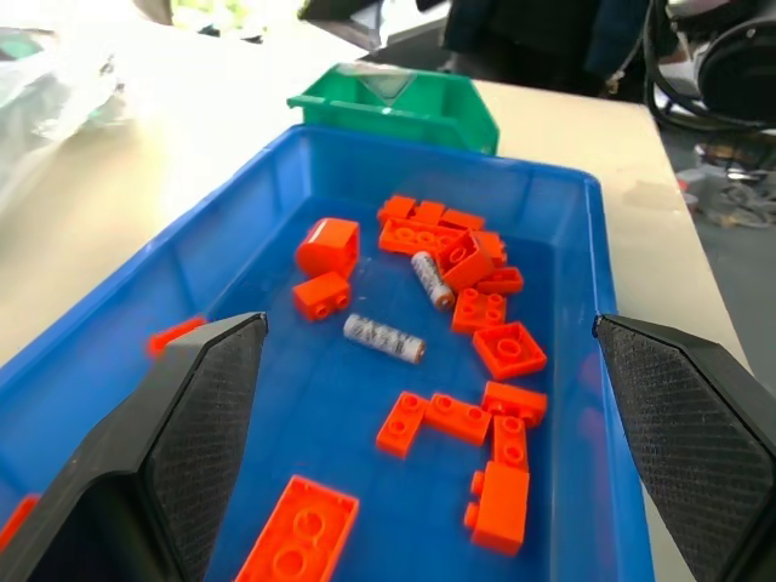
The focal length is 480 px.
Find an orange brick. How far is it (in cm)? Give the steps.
Location: (454, 417)
Edge pixels: (427, 407), (486, 429)
Apparent size = sqrt((486 - 427)**2 + (429 - 407)**2) = 63 px
Physical size ~ 3.0 cm
Distance = focal length * physical size / apparent size = 480 * 3.0 / 63 = 22.9 cm
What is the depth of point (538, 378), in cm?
25.4
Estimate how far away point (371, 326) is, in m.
0.268
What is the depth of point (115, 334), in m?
0.215
